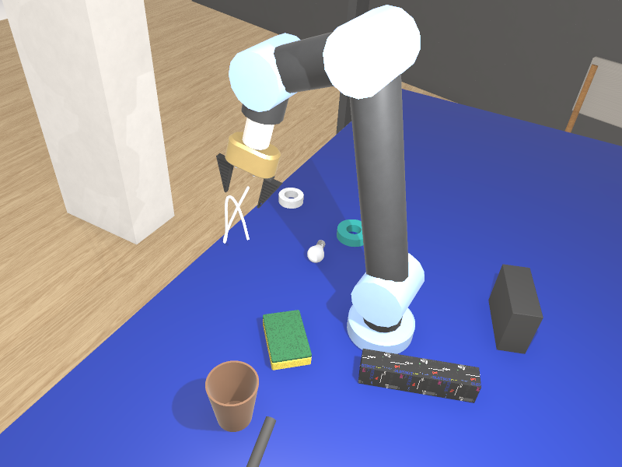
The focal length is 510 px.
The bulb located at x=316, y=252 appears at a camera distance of 40.1 inches.
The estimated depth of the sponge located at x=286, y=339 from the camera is 33.5 inches.
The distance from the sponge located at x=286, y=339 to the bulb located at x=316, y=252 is 8.8 inches.
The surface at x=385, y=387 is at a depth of 32.2 inches.
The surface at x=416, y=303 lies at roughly 38.1 inches from the camera.
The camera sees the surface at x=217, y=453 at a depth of 28.4 inches.
